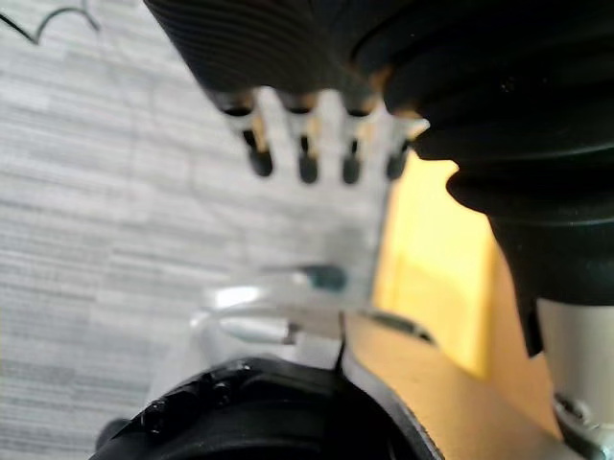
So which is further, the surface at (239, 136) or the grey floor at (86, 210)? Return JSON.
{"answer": "grey floor at (86, 210)"}

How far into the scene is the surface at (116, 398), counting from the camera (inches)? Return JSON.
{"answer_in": 19}

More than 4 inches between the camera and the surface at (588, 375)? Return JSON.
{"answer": false}

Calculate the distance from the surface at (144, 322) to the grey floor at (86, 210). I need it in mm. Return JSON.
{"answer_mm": 222}

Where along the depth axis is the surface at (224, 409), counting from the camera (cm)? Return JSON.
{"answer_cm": 8}

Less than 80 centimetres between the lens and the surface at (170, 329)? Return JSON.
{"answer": true}

